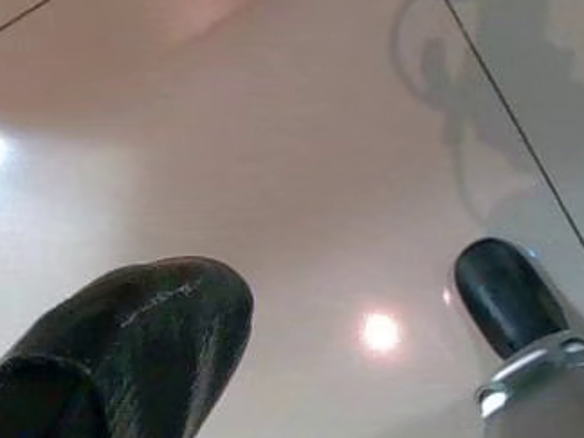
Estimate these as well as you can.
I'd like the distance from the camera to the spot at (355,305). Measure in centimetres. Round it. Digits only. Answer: 68
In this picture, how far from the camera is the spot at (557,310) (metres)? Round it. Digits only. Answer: 0.63
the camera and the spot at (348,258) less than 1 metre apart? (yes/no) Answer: Yes
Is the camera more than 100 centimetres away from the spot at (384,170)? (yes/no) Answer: No
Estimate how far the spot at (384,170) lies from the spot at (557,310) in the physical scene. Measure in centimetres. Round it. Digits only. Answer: 20
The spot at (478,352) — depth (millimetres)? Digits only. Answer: 660
